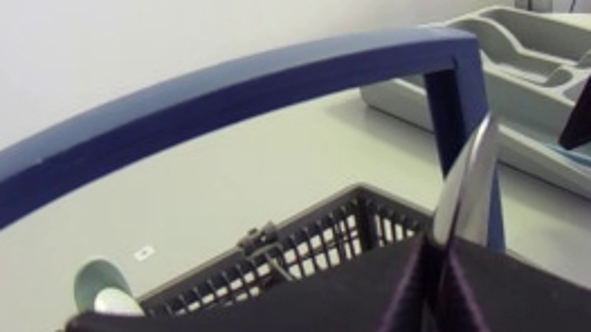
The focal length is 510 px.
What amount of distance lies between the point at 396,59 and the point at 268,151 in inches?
16.94

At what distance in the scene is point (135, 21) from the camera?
2.137 ft

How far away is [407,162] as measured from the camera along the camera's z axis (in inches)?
18.57

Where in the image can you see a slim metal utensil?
(459, 189)

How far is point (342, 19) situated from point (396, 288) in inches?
33.05

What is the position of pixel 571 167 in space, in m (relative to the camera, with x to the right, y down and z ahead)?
(0.205, 0.004, 0.342)

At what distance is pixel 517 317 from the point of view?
0.051 metres

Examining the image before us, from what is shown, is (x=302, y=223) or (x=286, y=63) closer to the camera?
(x=286, y=63)

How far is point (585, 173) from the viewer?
33.3 centimetres

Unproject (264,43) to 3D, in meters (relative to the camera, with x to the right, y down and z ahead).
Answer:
(-0.053, -0.189, 0.784)

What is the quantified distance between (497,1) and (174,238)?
1.017 m

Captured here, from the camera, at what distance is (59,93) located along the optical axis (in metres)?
0.616

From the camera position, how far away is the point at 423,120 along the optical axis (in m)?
0.503

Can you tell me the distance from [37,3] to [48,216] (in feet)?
0.841

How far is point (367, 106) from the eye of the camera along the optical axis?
1.956 ft

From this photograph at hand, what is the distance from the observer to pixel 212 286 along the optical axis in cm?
21.1

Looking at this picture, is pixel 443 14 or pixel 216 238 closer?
pixel 216 238

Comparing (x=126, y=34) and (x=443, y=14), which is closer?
(x=126, y=34)
